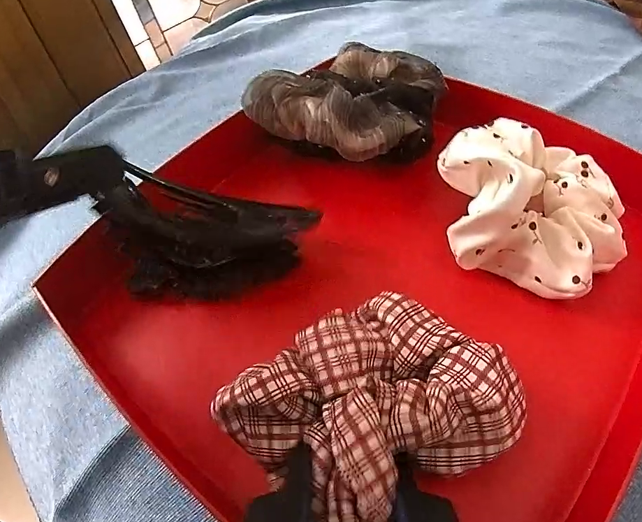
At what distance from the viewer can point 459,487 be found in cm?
12.0

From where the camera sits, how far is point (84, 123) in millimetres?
408

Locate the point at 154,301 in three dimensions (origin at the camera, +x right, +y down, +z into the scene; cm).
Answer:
(-8.1, 1.7, 19.6)

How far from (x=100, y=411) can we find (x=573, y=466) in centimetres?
19.9

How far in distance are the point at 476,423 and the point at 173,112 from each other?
14.14 inches

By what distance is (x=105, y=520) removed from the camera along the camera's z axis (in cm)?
13.9

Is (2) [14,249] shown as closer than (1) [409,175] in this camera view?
No

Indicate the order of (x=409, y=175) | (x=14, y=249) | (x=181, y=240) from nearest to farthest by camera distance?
1. (x=181, y=240)
2. (x=409, y=175)
3. (x=14, y=249)

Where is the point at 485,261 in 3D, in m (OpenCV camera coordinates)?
(0.067, -0.001, 0.166)

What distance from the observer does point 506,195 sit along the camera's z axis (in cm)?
15.0

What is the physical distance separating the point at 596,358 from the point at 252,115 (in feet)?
0.614

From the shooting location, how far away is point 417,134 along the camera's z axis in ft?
0.640

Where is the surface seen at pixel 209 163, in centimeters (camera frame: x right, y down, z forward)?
(-6.1, -5.6, 23.1)

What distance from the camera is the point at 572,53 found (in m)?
0.325

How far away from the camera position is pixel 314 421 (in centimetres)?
11.0

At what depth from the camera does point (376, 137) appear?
18.7 centimetres

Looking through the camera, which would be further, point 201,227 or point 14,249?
point 14,249

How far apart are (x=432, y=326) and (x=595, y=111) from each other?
0.249m

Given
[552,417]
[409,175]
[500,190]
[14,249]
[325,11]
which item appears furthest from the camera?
[325,11]

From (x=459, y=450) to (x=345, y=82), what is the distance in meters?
0.194

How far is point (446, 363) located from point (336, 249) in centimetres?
9.5

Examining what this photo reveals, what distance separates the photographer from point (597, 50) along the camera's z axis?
1.075 feet

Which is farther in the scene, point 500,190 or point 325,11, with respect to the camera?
point 325,11
